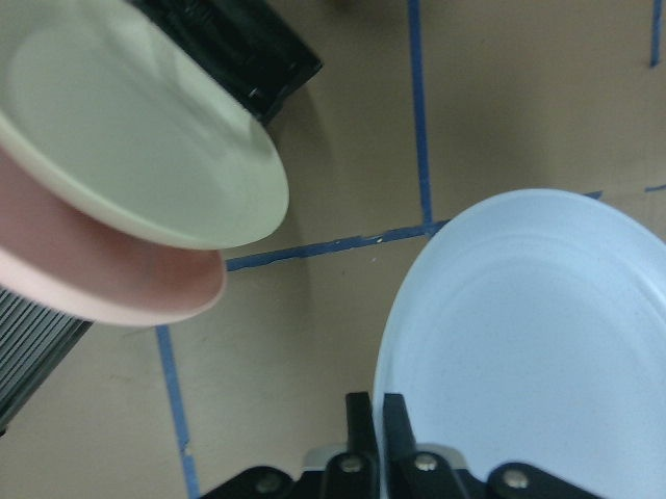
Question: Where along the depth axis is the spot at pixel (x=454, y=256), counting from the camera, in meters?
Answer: 0.18 m

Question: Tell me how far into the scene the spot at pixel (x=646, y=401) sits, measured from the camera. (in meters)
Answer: 0.20 m

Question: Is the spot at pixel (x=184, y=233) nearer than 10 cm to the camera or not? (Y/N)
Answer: N

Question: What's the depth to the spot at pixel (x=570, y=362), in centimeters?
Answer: 20 cm

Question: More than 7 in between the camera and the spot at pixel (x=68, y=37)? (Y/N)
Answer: Y

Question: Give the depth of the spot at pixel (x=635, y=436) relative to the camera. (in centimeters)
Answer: 20 cm

